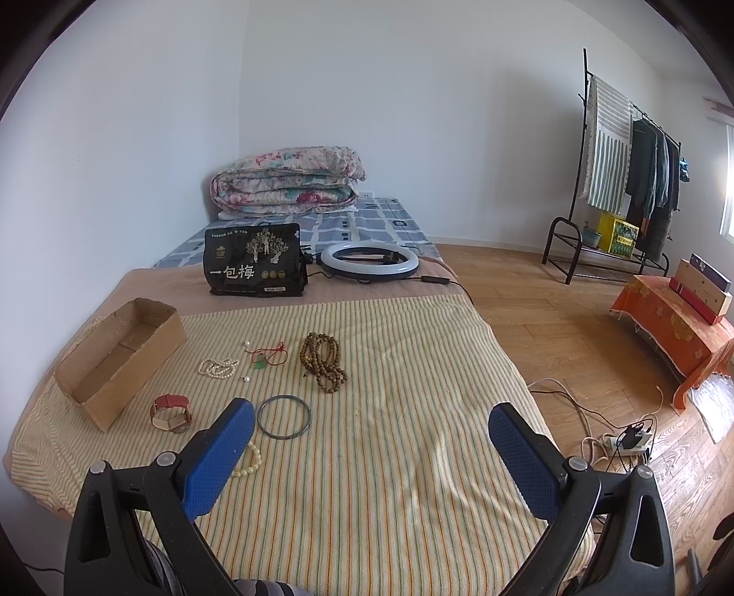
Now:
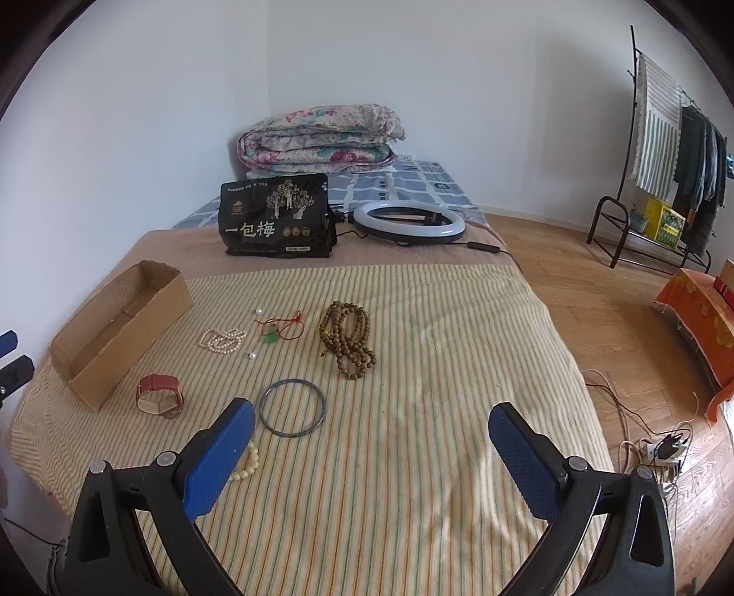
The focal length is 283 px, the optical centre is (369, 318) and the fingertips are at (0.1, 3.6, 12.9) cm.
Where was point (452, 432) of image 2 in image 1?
[411, 428]
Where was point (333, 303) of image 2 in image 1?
[310, 334]
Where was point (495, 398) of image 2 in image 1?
[445, 401]
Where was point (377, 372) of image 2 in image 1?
[349, 386]
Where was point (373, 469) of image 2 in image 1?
[352, 458]
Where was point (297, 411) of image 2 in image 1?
[288, 419]
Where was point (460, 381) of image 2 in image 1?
[416, 390]
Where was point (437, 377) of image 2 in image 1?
[397, 388]
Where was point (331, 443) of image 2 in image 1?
[318, 441]
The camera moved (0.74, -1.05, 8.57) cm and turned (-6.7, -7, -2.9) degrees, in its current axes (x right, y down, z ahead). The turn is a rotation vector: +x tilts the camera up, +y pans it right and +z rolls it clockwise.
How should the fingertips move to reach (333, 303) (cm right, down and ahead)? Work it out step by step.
Match in image 1: (310, 334)
Lens distortion: too large to triangulate
Estimated depth ≈ 37.9 cm
Right of the camera = (x - centre x) · depth / focal length = (333 - 369) · 37.9 / 283 = -4.8 cm
Down from the camera = (y - centre y) · depth / focal length = (303 - 318) · 37.9 / 283 = -2.0 cm
Offset = (right, down, depth) - fingertips = (-4.8, -2.0, 37.9) - (0.1, 3.6, 12.9) = (-4.9, -5.6, 25.0) cm
Is that point where the fingertips would close? no
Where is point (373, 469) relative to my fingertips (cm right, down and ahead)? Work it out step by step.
Match in image 1: (352, 458)
Lens distortion: significant, but it mostly cancels in the depth
With the camera's turn undone = (352, 458) rotated by (6.7, 7, 2.9) degrees = (381, 419)
Shift in y = 419 - 469 = -50 px
Pixels from centre = 419 - 318 = 101 px
Depth = (focal length · move down - pixels from centre · move ahead) / shift = (283 · (-1.05) - 101 · 8.57) / (-50) = (-297.15 - 865.57) / (-50) = -1162.72 / (-50) = 23.3 cm
Right of the camera ≈ 0.4 cm
Down from the camera ≈ 13.8 cm
Offset = (right, down, depth) - fingertips = (0.4, 13.8, 23.3) - (0.1, 3.6, 12.9) = (0.3, 10.2, 10.4) cm
Is that point where the fingertips would close? no
